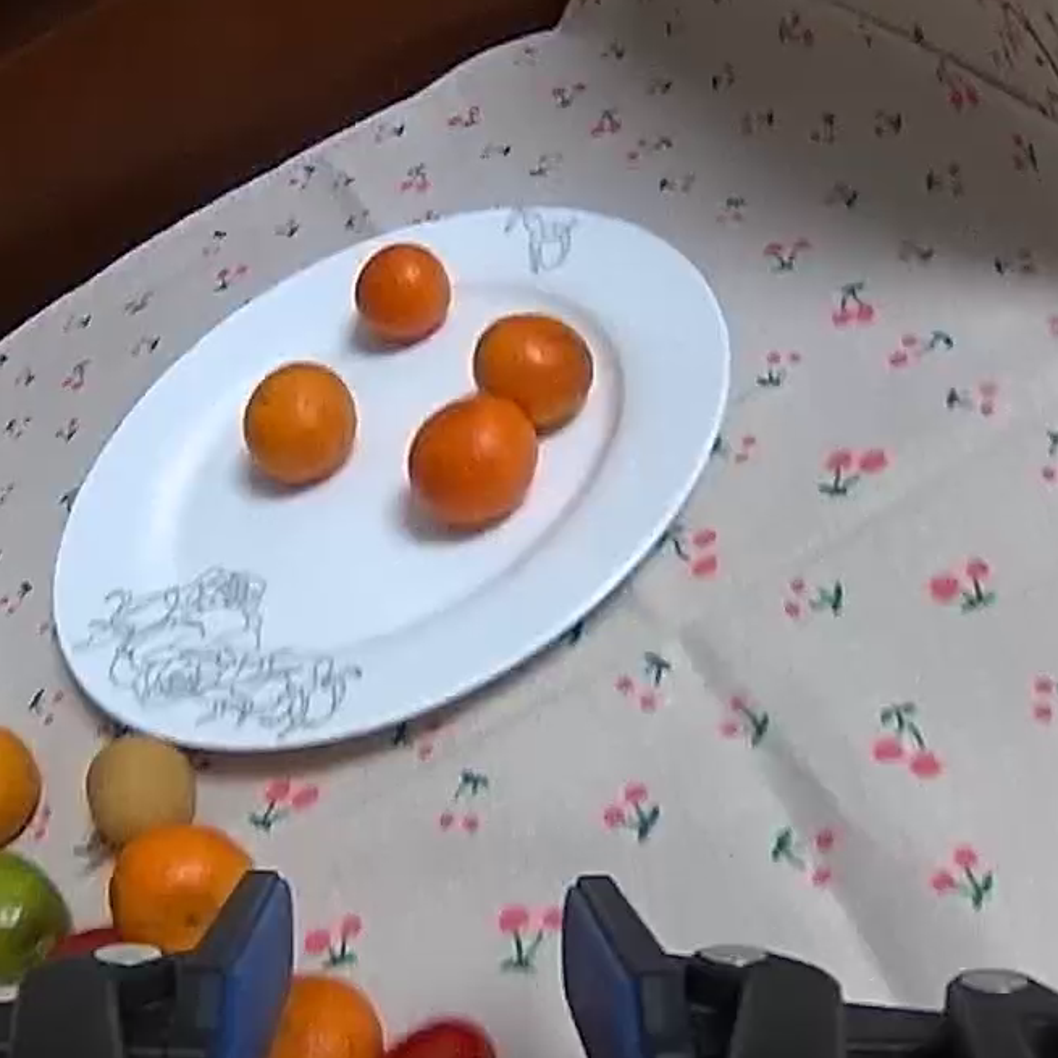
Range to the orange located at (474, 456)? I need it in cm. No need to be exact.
29 centimetres

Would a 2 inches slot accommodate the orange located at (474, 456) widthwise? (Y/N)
Y

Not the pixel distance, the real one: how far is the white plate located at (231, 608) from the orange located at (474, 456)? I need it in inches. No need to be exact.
3 inches

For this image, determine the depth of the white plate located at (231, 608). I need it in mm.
324 millimetres

